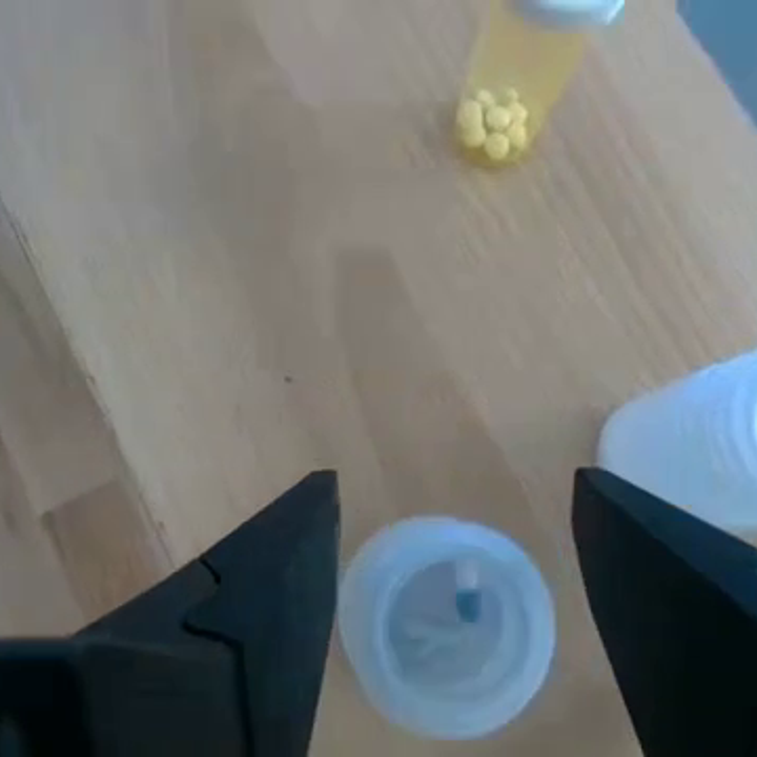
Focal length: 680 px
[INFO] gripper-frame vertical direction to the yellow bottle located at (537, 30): up
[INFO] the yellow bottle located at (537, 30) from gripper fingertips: 0.09 meters
